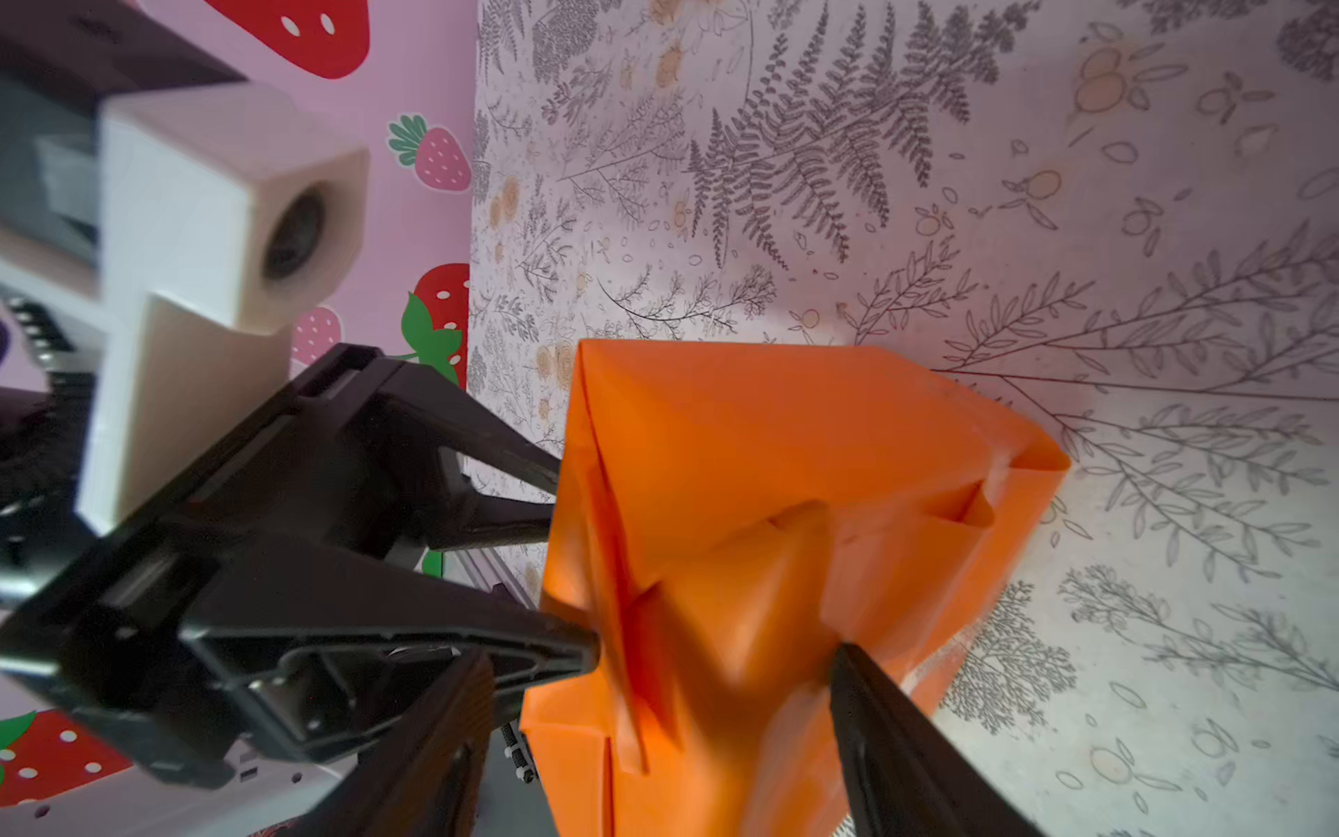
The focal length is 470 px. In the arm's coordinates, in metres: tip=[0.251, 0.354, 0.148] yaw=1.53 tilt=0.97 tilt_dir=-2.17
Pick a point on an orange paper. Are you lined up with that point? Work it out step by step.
Orange paper: pixel (802, 498)
Spot straight below the gripper: (659, 674)
Gap right in the image ≈ 0.030 m
Gap up in the image ≈ 0.037 m
Image right, in the arm's axes = (cos(yaw), sin(yaw)) = (cos(1.53), sin(1.53)) = (0.041, 0.999)
Image up, in the arm's axes = (-sin(yaw), cos(yaw)) = (-0.999, 0.041)
Move = gap right × image right + gap up × image up = 0.030 × (0.041, 0.999) + 0.037 × (-0.999, 0.041) = (-0.036, 0.031) m
Target = tip + move = (0.251, 0.354) + (-0.036, 0.031) = (0.215, 0.385) m
Length of the move = √((-0.036)² + 0.031²) = 0.048 m
Lined up (within 0.02 m)? 0.048 ≥ 0.02, so no
